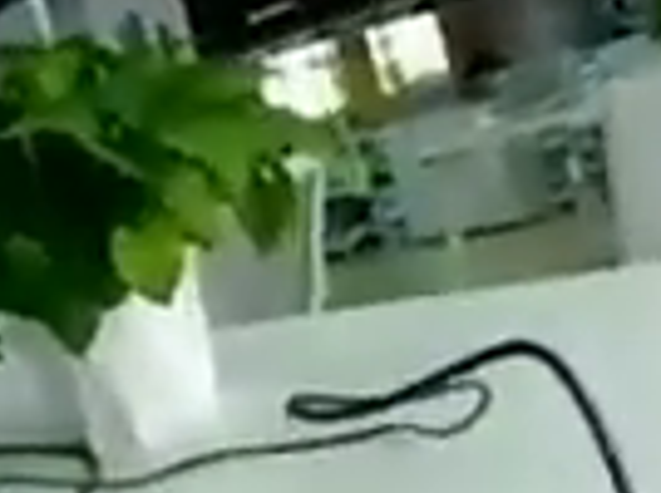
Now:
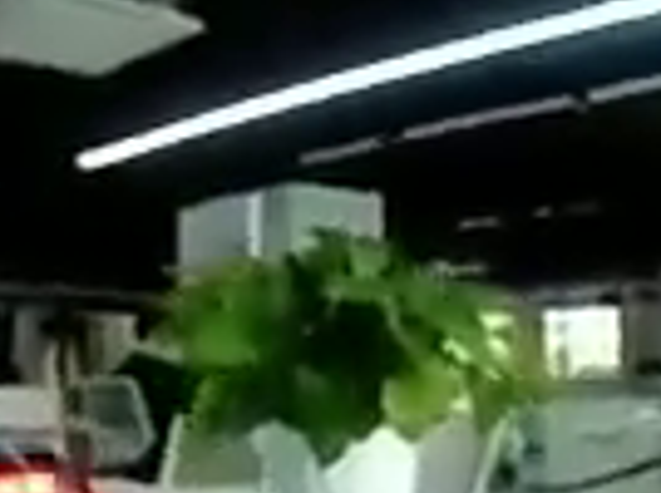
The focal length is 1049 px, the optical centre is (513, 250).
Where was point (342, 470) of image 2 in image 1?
[104, 346]
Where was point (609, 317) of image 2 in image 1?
[428, 25]
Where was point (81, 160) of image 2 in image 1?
out of view
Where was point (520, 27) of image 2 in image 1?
out of view
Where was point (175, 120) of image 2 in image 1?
out of view
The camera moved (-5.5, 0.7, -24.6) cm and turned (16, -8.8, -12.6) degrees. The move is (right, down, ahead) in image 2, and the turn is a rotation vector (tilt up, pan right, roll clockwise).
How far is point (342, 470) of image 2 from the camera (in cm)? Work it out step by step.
Match in image 1: (104, 346)
Lens distortion: too large to triangulate
Depth by eye: about 93.7 cm
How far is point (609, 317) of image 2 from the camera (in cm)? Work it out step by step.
Match in image 1: (428, 25)
Lens distortion: small
Without the rotation = (428, 25) rotated by (-16, 8.8, 12.6) degrees = (608, 324)
Disparity in y = 324 - 317 = 7 px, too small to triangulate
Depth by eye: about 591.6 cm
